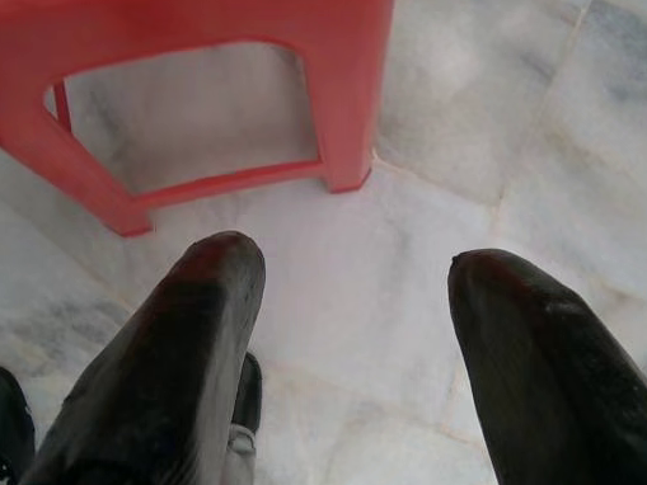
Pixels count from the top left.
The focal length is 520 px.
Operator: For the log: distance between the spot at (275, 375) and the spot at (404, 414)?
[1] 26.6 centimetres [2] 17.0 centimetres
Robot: [2] 17.0 centimetres
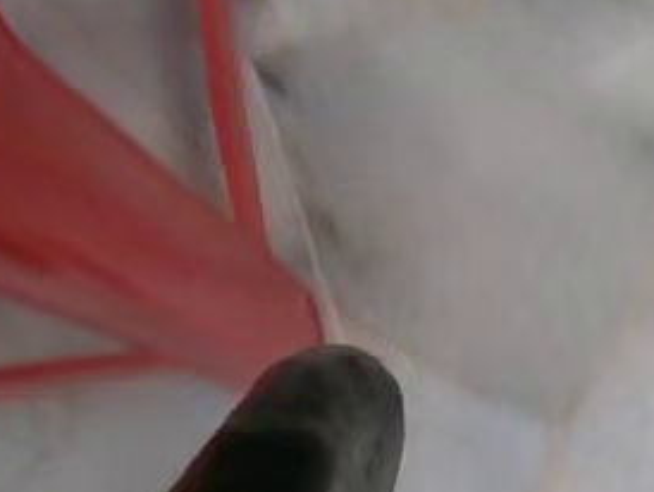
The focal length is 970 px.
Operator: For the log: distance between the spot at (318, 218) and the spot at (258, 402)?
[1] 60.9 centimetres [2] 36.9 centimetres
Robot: [1] 60.9 centimetres
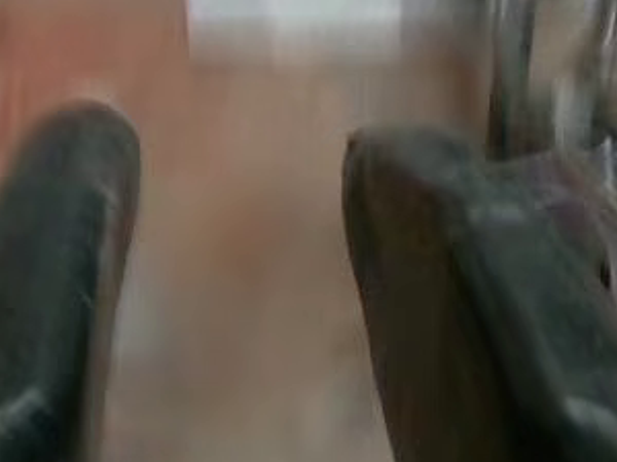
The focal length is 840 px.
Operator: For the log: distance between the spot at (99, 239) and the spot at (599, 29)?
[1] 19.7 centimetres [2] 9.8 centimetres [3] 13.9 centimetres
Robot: [2] 9.8 centimetres
